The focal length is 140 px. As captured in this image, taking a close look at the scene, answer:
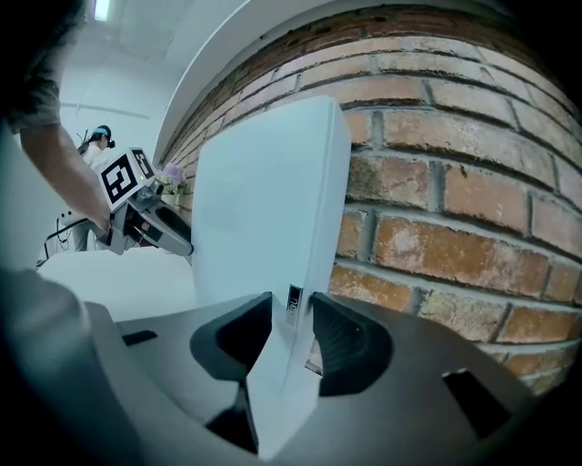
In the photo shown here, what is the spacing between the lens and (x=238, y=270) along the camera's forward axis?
129mm

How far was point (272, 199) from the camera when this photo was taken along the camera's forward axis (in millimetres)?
110

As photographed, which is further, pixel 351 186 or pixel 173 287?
pixel 173 287

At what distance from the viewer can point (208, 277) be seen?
15.8 cm

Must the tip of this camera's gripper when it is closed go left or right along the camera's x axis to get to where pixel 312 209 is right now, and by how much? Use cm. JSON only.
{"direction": "right", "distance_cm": 2.1}

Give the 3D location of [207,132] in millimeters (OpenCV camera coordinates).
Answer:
(-286, -322, 367)

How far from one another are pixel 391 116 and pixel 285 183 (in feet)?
0.464

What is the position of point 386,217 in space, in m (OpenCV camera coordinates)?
(0.089, -0.010, 0.117)

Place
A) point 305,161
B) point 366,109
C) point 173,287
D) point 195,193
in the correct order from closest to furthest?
1. point 305,161
2. point 366,109
3. point 195,193
4. point 173,287

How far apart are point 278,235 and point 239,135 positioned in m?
0.118

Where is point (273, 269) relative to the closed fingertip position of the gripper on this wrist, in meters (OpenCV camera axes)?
(-0.009, -0.018, 0.004)

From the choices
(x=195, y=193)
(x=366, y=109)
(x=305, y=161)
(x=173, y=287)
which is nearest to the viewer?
(x=305, y=161)

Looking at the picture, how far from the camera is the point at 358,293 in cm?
13.0

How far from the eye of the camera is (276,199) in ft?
0.354

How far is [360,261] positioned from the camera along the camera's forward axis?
0.130 meters

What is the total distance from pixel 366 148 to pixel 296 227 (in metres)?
0.114

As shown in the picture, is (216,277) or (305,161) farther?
(216,277)

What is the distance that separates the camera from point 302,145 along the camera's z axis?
98 millimetres

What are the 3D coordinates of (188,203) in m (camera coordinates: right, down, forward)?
(-0.377, -0.088, 0.428)

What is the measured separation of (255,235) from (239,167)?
7.0 cm

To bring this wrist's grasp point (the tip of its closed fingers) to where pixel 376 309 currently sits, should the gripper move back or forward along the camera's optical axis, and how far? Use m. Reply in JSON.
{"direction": "back", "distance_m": 0.049}

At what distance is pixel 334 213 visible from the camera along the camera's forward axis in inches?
4.38

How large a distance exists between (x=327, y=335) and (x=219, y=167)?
19.2 centimetres

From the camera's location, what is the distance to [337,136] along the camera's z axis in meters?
0.097

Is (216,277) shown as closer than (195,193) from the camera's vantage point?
Yes

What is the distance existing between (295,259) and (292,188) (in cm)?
5.4

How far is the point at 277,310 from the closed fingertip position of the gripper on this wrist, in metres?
0.019
